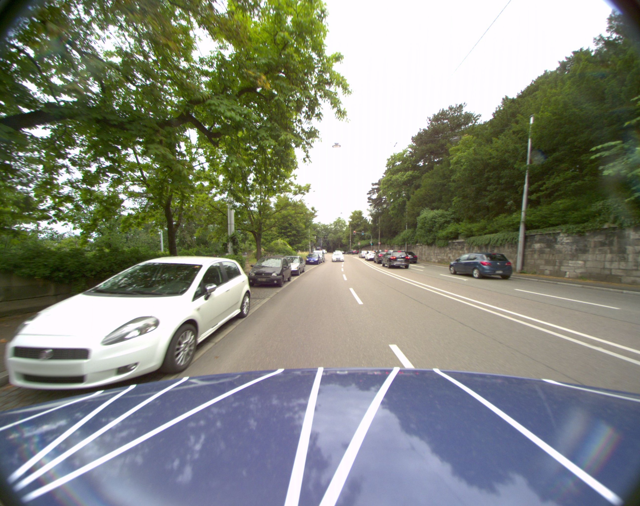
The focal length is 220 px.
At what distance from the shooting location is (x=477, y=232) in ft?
58.9

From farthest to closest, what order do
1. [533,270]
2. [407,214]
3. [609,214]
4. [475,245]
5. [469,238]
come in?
[407,214]
[469,238]
[475,245]
[533,270]
[609,214]

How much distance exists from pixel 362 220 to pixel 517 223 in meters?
66.5

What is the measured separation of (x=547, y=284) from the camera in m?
10.6

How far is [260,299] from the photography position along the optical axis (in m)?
8.27

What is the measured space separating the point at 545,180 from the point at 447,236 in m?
9.54

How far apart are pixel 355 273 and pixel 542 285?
33.0 ft

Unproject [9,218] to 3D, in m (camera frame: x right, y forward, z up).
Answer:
(-9.48, 6.82, 1.13)

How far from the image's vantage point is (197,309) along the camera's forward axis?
344 centimetres

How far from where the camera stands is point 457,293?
28.4ft

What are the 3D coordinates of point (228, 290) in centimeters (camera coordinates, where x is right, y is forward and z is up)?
(-190, 458, -71)

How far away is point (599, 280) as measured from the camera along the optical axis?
980 cm

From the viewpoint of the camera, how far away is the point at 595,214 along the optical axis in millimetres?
9923

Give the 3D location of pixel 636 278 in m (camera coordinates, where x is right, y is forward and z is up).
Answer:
(12.12, 8.63, -0.87)

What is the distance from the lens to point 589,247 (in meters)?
10.3

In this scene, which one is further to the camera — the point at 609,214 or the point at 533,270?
the point at 533,270

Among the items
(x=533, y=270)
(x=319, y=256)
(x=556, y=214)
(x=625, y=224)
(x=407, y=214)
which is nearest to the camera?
(x=625, y=224)

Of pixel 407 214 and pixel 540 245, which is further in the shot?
pixel 407 214

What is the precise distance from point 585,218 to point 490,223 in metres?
9.14

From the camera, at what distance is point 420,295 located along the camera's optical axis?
27.6 feet

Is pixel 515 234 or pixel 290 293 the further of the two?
pixel 515 234

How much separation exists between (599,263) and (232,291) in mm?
14958

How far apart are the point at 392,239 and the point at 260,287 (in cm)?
4446
